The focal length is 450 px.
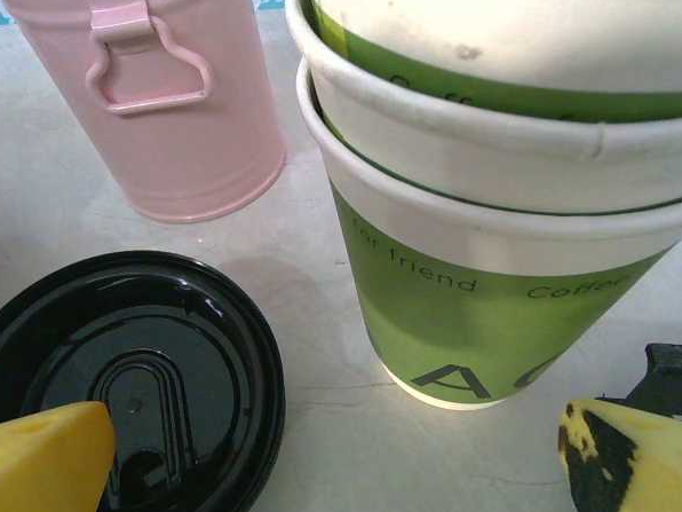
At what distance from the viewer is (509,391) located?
13.9 cm

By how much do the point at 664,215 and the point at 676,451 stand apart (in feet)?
0.120

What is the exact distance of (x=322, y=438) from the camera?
0.506 feet

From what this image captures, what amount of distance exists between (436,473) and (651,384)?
6.7 centimetres

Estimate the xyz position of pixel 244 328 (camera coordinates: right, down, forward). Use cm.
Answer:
(-2.9, 2.2, 13.5)

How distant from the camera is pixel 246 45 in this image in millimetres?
186

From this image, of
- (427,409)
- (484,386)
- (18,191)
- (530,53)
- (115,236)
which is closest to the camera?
(530,53)

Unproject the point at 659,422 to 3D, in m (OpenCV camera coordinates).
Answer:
(0.055, 0.029, 0.079)

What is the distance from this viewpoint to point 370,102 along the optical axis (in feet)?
0.203

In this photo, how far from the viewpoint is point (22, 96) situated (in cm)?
31.5

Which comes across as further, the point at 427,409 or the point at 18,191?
the point at 18,191

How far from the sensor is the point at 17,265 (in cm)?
21.4

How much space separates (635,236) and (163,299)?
13.2 centimetres

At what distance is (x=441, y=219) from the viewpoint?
70 mm

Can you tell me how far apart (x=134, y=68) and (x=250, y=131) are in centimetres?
5.8

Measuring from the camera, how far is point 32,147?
0.275 meters

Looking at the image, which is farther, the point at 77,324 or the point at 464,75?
the point at 77,324

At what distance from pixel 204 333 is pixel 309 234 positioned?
0.079 meters

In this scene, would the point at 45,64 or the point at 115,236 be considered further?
the point at 115,236

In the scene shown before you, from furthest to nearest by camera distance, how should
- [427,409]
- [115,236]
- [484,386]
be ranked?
[115,236], [427,409], [484,386]

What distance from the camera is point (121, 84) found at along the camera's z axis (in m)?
0.161

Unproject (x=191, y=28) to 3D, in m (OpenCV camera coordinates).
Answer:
(-0.053, -0.081, 0.157)

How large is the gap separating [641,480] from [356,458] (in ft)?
0.309
